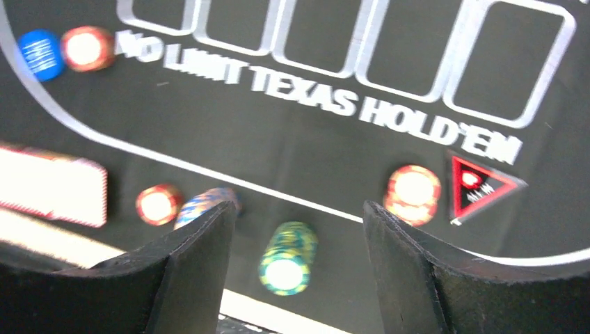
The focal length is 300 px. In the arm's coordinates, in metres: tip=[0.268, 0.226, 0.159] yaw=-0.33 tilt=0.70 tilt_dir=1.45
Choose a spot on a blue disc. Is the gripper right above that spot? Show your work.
Blue disc: pixel (37, 42)
Going straight down, the gripper lands at: (325, 178)
Error right in the image ≈ -0.295 m
Error up in the image ≈ 0.137 m
Image right, in the arm's axes = (cos(yaw), sin(yaw)) = (cos(-0.33), sin(-0.33)) = (0.946, -0.324)
Image up, in the arm's axes = (-sin(yaw), cos(yaw)) = (0.324, 0.946)
Move = error right × image right + error up × image up = -0.295 × (0.946, -0.324) + 0.137 × (0.324, 0.946) = (-0.235, 0.225) m
Goal = tip + move = (0.268, 0.226) + (-0.235, 0.225) = (0.033, 0.451) m
Distance to move = √((-0.235)² + 0.225²) = 0.325 m
Lined up (within 0.02 m)? 0.325 ≥ 0.02, so no
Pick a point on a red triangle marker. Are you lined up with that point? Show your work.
Red triangle marker: pixel (482, 184)
Going straight down, the gripper lands at: (325, 178)
Error right in the image ≈ 0.142 m
Error up in the image ≈ -0.001 m
Image right, in the arm's axes = (cos(yaw), sin(yaw)) = (cos(-0.33), sin(-0.33)) = (0.946, -0.324)
Image up, in the arm's axes = (-sin(yaw), cos(yaw)) = (0.324, 0.946)
Move = error right × image right + error up × image up = 0.142 × (0.946, -0.324) + (-0.001) × (0.324, 0.946) = (0.134, -0.047) m
Goal = tip + move = (0.268, 0.226) + (0.134, -0.047) = (0.402, 0.179) m
Distance to move = √(0.134² + (-0.047)²) = 0.142 m
Lined up (within 0.02 m)? 0.142 ≥ 0.02, so no
